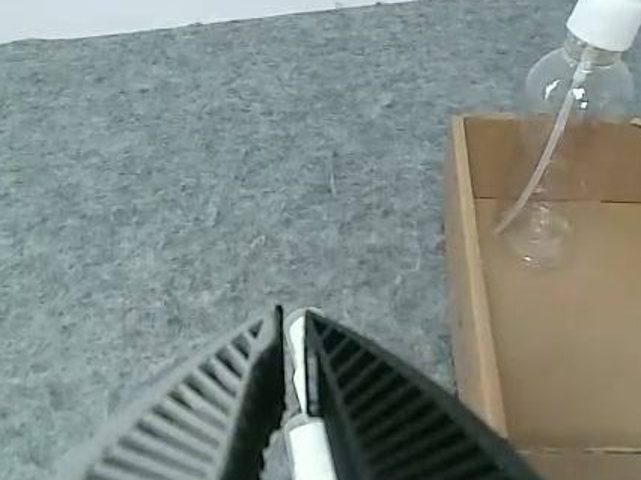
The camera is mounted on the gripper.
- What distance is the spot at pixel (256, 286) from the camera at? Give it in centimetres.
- 35.3cm.
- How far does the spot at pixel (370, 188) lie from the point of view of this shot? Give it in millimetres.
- 391mm.
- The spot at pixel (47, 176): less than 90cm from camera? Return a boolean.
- True
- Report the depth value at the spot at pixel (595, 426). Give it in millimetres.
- 299mm.
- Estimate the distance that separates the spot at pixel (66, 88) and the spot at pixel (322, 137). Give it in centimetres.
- 17.6cm.
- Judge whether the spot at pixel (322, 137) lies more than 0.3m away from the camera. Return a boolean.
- True
